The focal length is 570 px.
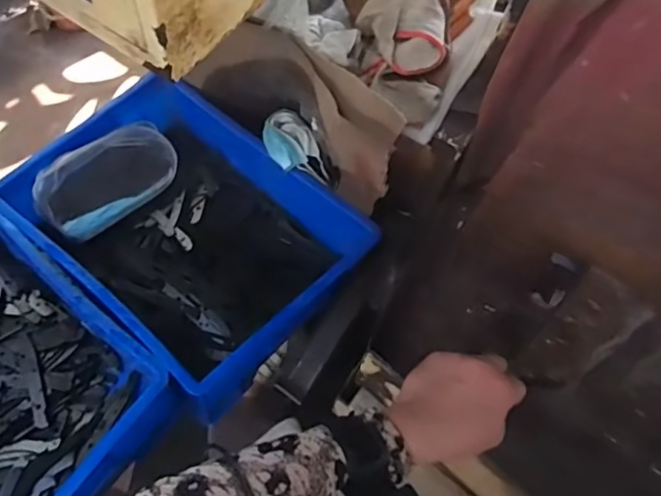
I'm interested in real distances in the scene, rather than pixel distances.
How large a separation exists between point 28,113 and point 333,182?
134.4 centimetres

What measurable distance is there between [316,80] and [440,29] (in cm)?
14.7

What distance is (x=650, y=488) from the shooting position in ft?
2.00

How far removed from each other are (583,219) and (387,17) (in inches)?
11.26

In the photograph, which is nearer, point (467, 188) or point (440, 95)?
point (440, 95)

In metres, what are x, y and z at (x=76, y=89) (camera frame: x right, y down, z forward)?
(-0.822, -0.513, 1.730)

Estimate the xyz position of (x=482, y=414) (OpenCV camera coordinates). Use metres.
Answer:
(0.124, 0.135, 0.506)

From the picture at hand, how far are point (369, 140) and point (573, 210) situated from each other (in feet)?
0.69

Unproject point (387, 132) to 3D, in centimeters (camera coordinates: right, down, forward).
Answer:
(5.6, -12.0, 57.7)

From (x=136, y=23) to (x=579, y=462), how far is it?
620mm

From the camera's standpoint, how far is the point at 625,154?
516 mm

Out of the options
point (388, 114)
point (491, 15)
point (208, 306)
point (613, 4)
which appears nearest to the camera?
point (613, 4)

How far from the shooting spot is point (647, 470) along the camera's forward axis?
0.62m

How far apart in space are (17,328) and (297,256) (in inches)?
14.76

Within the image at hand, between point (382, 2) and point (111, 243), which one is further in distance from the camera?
point (111, 243)

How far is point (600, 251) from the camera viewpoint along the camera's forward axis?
1.940ft

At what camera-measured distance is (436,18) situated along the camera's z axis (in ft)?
1.99

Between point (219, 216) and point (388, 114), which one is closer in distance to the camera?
point (388, 114)

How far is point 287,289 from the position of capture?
2.526 feet

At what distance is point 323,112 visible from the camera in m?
0.61

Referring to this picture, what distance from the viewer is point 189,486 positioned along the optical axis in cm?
38.5

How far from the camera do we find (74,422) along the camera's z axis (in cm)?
69.6

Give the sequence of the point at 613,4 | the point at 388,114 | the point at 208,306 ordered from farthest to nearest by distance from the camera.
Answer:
the point at 208,306
the point at 388,114
the point at 613,4
